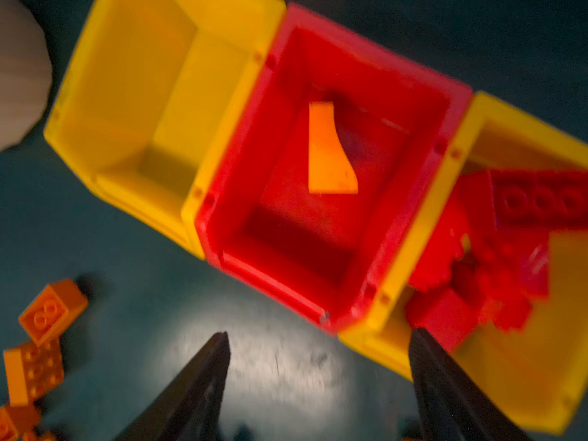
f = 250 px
1. how far away is the red bin located at (449,114) from the camera in this shot
Report lengths in inches. Just the number.
5.1
2. What depth would a depth sensor at the camera report for the point at (443,41)? Report lengths in inches. Just the number.
7.6
3. how about the point at (288,33), is it farther than 3 inches from the camera
True or false?
true
